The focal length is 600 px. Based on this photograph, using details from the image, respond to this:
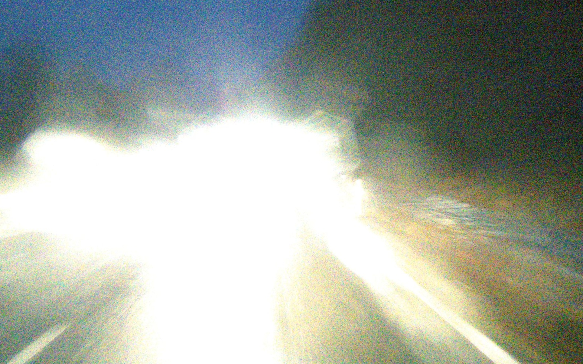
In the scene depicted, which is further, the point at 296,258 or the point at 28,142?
the point at 28,142

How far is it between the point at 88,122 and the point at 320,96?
111 feet

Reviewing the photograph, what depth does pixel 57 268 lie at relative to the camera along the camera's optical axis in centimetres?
844

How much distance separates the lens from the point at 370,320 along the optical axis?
606 cm

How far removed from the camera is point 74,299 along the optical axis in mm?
6624

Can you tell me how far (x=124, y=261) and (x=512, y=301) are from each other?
5681mm

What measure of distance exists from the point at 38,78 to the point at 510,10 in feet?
161

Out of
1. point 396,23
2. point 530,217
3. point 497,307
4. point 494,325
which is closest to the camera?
point 494,325

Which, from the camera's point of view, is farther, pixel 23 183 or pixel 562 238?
pixel 23 183

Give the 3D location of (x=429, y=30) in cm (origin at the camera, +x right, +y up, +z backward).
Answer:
(537, 561, -2325)

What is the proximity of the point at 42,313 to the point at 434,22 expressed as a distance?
66.8 ft

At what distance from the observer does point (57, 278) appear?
789cm

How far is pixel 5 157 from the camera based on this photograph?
53.2 meters

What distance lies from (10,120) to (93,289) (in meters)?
55.6

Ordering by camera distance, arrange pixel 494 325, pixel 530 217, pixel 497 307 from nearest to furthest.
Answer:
pixel 494 325 → pixel 497 307 → pixel 530 217

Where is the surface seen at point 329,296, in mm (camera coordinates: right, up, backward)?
(443, -1277, -7076)

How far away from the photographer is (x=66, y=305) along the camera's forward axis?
21.1ft

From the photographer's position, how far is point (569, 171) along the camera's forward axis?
14.7 meters

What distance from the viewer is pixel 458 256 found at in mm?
9633

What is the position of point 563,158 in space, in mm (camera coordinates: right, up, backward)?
(7292, 588, -16221)

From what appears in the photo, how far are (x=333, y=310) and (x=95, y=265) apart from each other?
4.04 meters

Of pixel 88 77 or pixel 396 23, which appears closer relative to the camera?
pixel 396 23

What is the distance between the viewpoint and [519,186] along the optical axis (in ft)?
56.3
